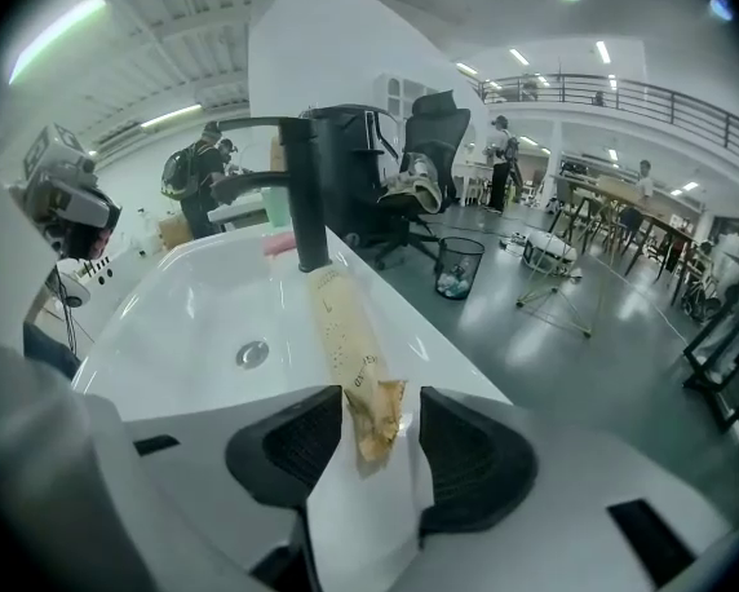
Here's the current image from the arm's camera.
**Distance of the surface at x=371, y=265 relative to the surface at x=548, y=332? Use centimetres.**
109 cm

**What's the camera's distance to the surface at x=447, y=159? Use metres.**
0.87 m

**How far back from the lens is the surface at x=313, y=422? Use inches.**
3 in

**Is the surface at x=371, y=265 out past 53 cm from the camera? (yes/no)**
yes

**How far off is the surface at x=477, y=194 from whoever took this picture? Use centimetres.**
317 cm

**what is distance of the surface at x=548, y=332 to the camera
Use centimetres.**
71 cm

